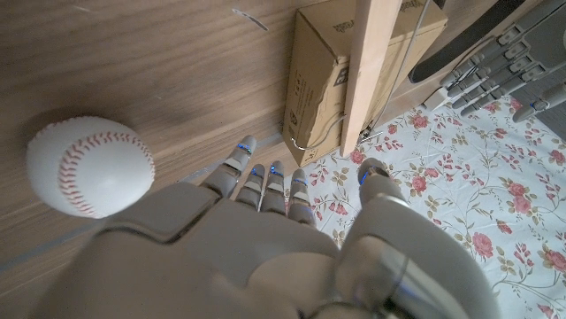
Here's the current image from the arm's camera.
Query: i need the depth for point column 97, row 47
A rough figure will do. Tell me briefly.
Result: About 10 cm from the camera.
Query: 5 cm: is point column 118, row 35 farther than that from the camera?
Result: yep
